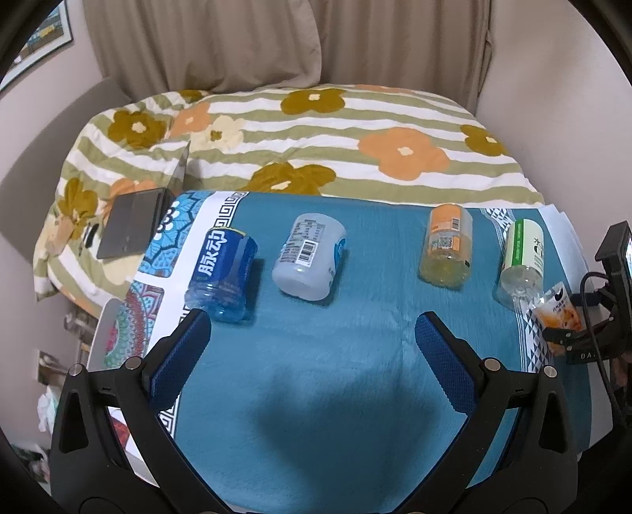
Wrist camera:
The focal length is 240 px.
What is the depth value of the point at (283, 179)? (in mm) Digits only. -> 639
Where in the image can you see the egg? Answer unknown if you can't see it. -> unknown
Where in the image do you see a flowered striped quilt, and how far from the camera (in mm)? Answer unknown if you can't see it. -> (316, 138), 733 millimeters
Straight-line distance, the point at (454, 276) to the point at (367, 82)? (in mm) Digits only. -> 1239
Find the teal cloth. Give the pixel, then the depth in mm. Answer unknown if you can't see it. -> (316, 376), 211 millimeters
